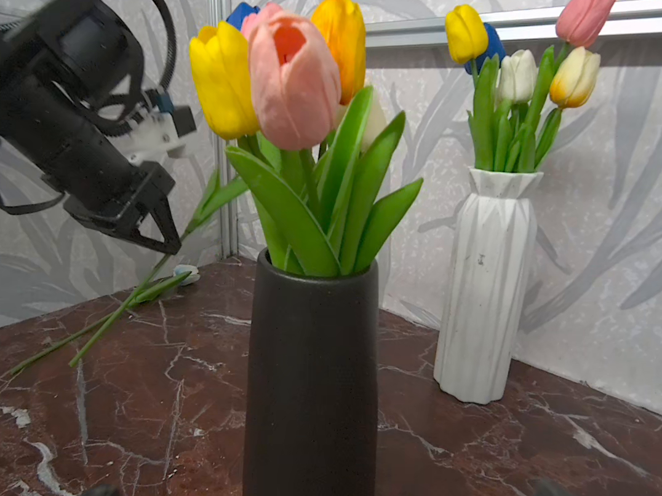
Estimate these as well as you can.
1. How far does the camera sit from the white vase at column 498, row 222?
It's roughly 40.9 centimeters from the lens.
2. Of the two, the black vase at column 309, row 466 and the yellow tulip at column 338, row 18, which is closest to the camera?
I'd say the yellow tulip.
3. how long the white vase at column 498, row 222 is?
My estimate is 23.8 centimeters.
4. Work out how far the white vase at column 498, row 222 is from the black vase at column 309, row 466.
Straight line: 28.7 centimeters.
